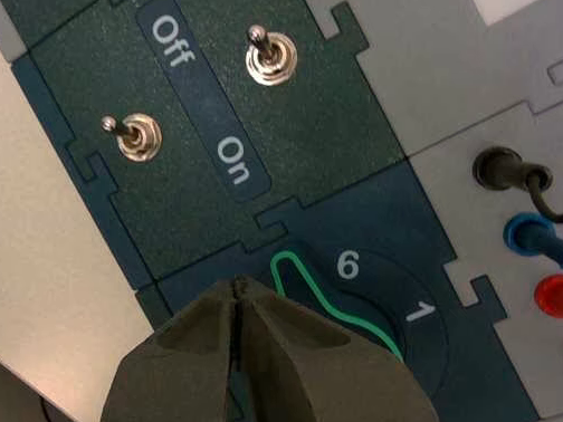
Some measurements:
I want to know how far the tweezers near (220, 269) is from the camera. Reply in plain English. I don't see the tweezers anywhere in the frame.
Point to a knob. (292, 284)
